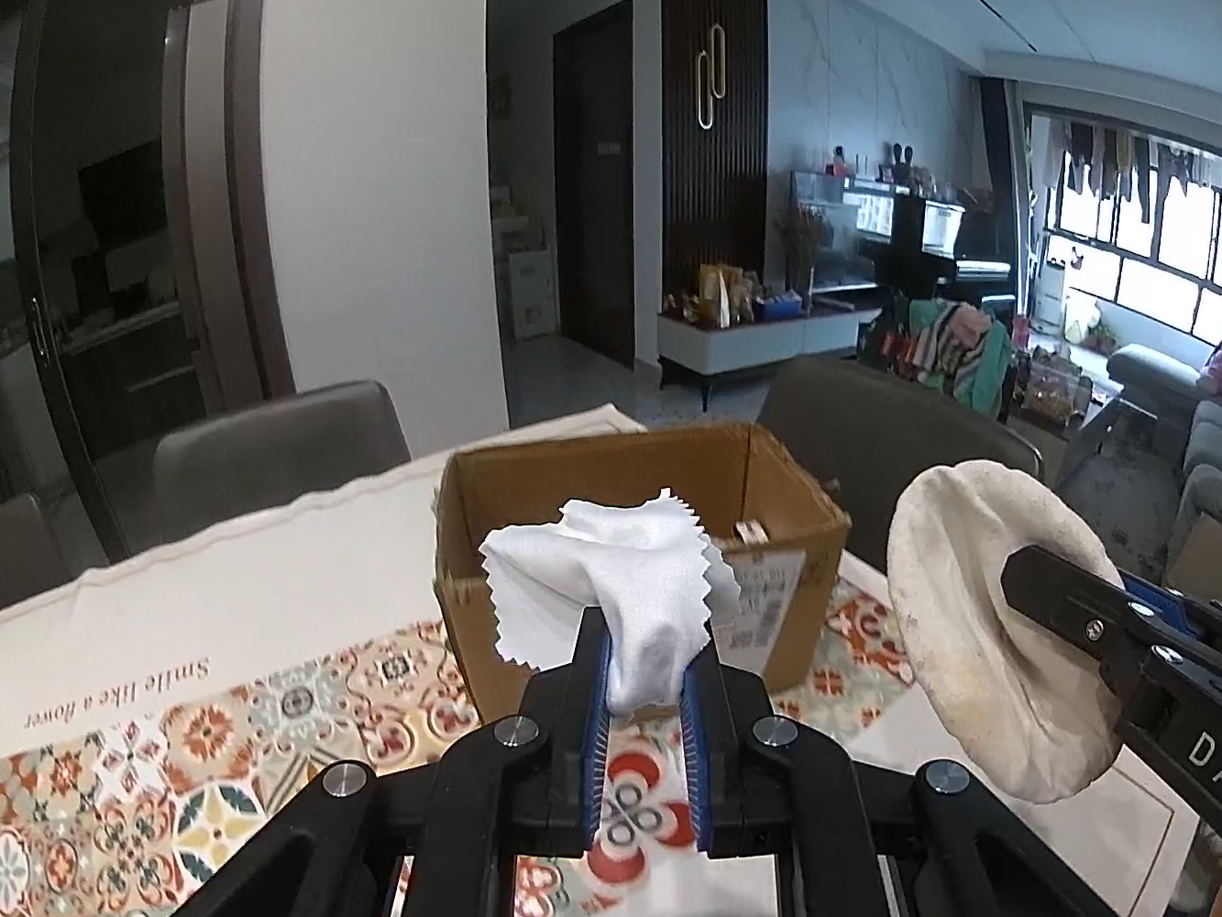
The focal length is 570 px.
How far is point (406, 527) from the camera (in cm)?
55.9
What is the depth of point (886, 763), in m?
0.321
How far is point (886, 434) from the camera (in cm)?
56.4
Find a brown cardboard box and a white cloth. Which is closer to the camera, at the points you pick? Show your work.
Brown cardboard box: pixel (733, 472), depth ≈ 43.8 cm
White cloth: pixel (647, 563), depth ≈ 12.9 cm
Compare the depths: 12.9 < 43.8
Answer: white cloth
